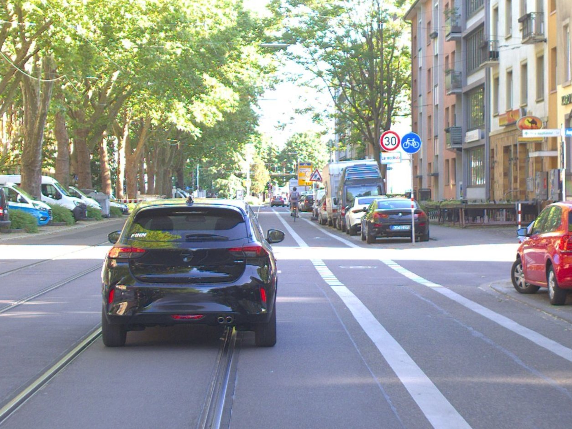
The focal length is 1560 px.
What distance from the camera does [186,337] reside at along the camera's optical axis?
46.6ft

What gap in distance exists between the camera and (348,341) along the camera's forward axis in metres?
16.3

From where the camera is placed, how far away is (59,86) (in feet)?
239

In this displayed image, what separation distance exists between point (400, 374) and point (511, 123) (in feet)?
188

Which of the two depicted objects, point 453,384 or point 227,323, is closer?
point 453,384

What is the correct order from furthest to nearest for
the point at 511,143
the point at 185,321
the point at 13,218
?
the point at 511,143 → the point at 13,218 → the point at 185,321

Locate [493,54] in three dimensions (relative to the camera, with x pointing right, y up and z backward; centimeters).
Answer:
(996, 759, -7498)

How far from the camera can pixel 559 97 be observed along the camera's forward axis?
57.9 metres

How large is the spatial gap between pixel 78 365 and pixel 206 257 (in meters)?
1.51

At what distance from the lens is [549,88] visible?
6023cm

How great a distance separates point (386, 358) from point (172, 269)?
2.19 metres

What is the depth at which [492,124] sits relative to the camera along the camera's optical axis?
76.2 m

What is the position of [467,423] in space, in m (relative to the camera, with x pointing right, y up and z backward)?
(1.23, -1.41, -10.64)

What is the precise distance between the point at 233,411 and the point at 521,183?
57843 mm

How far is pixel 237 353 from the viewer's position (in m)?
15.3

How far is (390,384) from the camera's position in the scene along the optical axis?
501 inches

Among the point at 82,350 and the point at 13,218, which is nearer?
the point at 82,350

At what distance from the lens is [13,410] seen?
1121 centimetres

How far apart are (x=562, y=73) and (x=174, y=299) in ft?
148

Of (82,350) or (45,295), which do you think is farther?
(45,295)

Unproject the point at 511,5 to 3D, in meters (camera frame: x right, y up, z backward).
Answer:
(9.98, 9.18, -69.07)

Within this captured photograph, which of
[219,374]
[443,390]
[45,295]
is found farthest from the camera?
[45,295]

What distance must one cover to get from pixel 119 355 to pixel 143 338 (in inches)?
11.9
